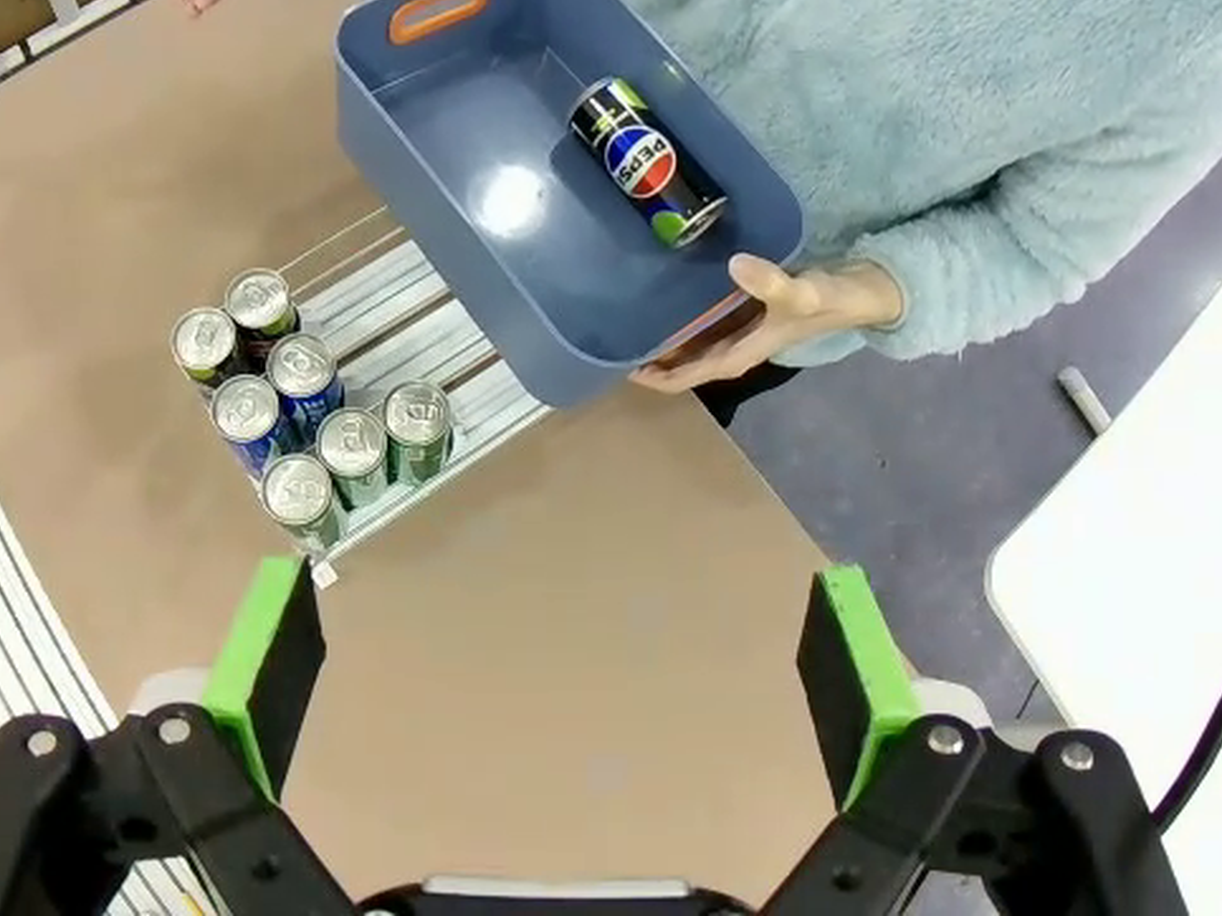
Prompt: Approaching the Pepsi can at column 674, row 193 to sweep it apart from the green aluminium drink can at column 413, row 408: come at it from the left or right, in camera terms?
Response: Left.

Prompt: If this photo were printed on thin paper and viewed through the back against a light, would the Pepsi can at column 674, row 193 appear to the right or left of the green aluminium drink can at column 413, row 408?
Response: Left.

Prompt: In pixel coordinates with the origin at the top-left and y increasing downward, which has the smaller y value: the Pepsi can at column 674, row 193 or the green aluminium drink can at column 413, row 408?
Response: The Pepsi can.

